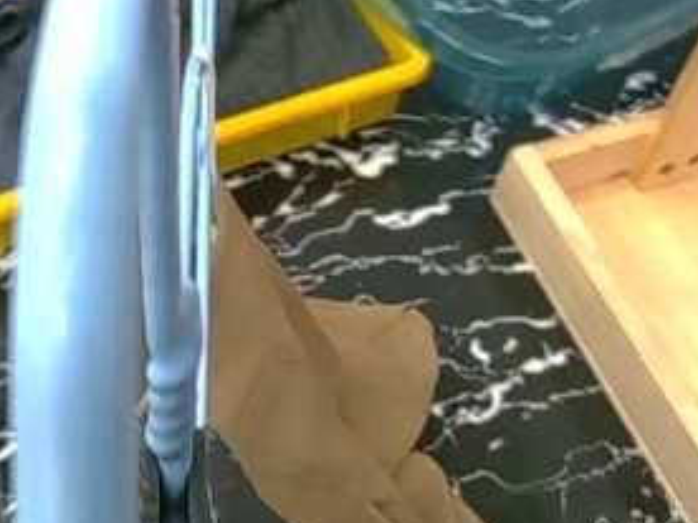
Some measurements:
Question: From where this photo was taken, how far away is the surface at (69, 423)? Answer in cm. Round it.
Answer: 5 cm.

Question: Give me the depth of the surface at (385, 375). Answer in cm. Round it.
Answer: 59 cm.

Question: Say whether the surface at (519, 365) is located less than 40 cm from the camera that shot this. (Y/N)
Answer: N.

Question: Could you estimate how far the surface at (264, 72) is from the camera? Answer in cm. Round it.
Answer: 67 cm.

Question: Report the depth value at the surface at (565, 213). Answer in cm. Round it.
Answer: 64 cm.

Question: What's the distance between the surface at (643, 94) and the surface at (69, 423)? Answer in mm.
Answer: 765 mm.

